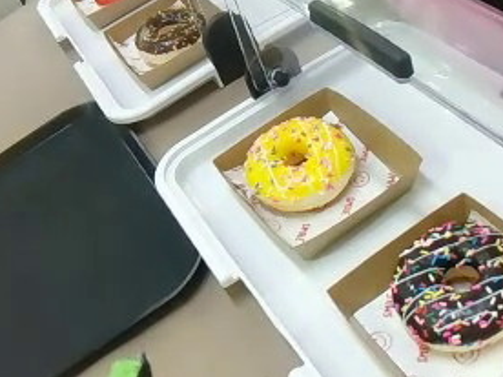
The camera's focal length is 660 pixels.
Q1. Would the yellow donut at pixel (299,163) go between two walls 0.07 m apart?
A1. No.

